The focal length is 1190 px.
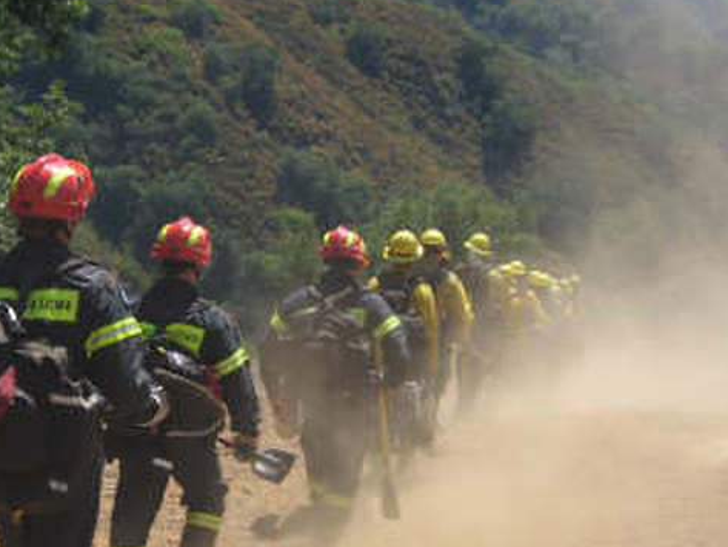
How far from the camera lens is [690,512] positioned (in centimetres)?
978

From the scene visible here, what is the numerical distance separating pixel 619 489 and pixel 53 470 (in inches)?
287

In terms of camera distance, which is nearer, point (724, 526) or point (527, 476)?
point (724, 526)

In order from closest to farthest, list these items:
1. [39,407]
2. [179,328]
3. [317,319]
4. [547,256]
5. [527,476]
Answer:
[39,407] < [179,328] < [317,319] < [527,476] < [547,256]

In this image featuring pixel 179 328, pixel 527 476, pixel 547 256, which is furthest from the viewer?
pixel 547 256

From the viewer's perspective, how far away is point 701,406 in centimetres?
2245

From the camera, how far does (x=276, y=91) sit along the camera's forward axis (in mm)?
63735

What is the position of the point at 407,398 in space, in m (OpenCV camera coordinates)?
(0.32, 0.94, 9.10)

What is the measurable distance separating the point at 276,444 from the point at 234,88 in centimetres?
4964

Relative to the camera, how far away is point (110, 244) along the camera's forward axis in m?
47.2

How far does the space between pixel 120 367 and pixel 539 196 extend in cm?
6436

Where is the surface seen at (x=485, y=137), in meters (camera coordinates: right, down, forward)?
(7.43, -8.41, 75.14)

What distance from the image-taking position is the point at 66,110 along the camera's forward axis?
16247 millimetres

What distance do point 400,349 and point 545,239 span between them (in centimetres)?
5916

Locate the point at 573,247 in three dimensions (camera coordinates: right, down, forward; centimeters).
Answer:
(1076, -137, 6364)

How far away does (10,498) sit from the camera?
4.34 meters

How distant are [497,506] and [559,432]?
3329mm

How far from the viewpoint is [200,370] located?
22.2 feet

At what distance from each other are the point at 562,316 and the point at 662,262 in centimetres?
4275

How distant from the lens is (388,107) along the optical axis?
72223 millimetres

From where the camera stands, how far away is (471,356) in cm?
1484

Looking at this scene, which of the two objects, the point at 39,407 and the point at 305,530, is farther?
the point at 305,530

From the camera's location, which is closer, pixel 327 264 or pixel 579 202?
pixel 327 264
